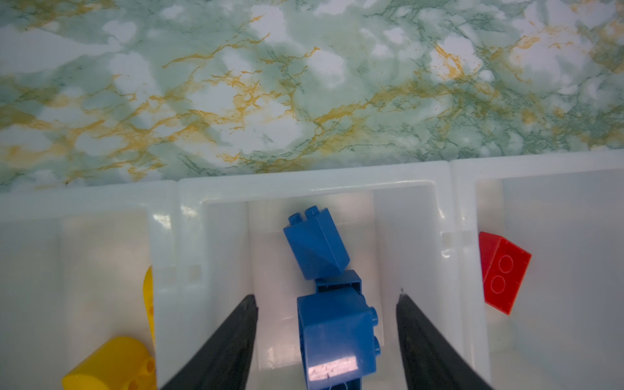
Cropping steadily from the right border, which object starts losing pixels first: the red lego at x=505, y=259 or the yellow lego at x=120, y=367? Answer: the red lego
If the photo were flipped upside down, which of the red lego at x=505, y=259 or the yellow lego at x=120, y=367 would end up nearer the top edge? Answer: the yellow lego
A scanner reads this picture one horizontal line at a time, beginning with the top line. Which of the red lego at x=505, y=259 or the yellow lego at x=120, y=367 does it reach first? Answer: the red lego
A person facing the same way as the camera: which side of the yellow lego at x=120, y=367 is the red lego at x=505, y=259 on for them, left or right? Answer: right
